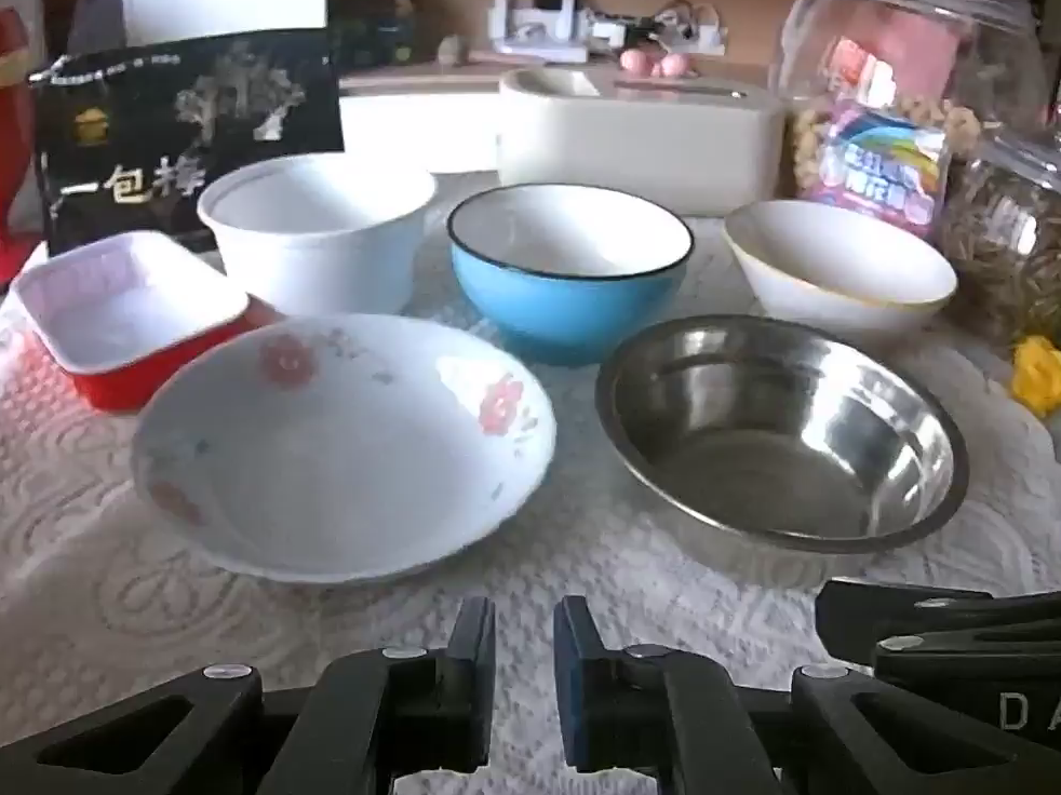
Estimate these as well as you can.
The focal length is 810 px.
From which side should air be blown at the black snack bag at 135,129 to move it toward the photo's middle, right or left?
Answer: left
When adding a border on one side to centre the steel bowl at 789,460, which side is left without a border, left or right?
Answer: left
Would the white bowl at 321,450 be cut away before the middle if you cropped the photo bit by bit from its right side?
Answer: no
